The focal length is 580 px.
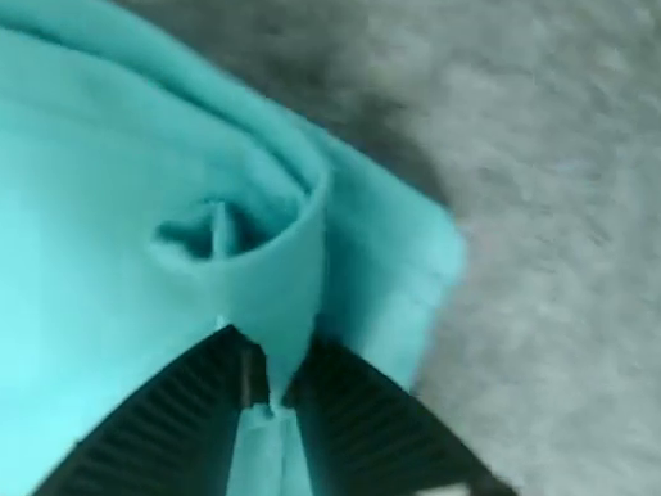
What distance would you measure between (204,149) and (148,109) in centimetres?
1.5

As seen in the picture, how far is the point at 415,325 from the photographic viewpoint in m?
0.146

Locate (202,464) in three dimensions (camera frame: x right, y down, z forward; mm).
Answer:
(-20, 33, 90)

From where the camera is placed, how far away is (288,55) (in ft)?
0.471

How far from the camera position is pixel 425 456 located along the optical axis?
3.50 inches

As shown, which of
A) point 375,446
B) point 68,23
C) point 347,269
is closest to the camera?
point 375,446

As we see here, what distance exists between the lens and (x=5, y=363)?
0.143 metres

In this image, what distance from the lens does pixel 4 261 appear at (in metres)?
0.136

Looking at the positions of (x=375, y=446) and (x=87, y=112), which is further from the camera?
(x=87, y=112)

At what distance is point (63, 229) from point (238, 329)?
0.048 meters

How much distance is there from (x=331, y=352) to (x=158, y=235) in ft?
0.164

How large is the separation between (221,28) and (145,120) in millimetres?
32

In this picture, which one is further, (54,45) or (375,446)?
(54,45)

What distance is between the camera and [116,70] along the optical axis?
12.4 cm

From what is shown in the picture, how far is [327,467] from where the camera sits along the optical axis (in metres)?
0.091

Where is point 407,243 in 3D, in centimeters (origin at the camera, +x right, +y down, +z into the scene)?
(1.8, -0.1, 13.9)

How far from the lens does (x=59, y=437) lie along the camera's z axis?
0.148 metres

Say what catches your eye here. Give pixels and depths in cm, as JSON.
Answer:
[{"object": "teal shirt", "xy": [63, 256], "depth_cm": 13.6}]
